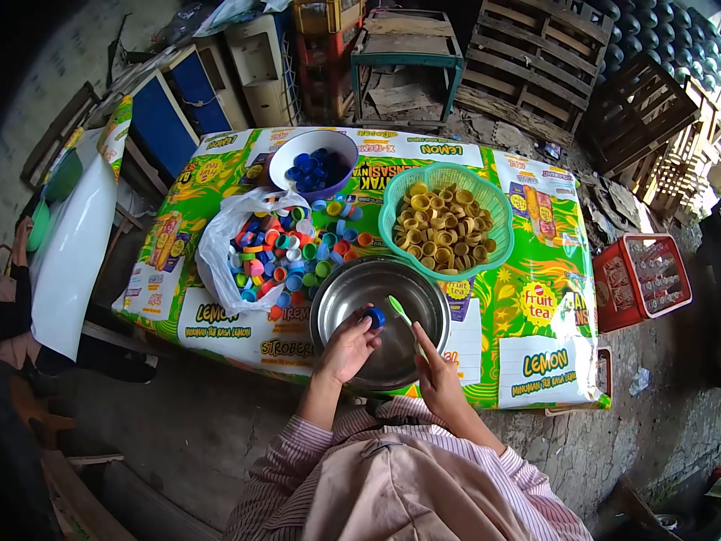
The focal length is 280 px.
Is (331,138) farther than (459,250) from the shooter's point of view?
Yes

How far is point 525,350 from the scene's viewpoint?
45.7cm

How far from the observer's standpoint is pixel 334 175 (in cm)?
64.5

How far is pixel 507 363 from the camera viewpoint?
454 millimetres

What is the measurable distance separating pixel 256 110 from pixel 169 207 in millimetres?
1386

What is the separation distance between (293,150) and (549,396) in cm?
81.8

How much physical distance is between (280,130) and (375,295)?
613mm

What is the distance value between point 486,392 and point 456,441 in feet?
0.803

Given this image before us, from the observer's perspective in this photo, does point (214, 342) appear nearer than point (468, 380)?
No

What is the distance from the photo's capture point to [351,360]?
38.1cm

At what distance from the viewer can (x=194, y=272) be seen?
591 mm

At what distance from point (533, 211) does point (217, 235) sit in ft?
2.414

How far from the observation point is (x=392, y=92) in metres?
1.976

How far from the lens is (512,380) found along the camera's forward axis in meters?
0.439

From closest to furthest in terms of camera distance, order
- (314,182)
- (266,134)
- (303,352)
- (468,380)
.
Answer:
(468,380), (303,352), (314,182), (266,134)

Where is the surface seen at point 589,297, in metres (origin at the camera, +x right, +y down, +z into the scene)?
(0.539, 0.058, 0.491)

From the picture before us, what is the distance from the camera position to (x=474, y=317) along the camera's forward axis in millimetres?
498

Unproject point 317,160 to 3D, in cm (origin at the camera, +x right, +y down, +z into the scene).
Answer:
(-11.3, -27.4, 65.7)

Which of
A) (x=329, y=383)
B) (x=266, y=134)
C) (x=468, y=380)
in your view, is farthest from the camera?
(x=266, y=134)

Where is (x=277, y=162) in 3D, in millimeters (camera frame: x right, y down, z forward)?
(-203, -257, 612)

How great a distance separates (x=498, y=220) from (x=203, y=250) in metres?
0.599

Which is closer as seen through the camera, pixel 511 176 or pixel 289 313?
pixel 289 313

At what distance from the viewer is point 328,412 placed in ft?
1.168
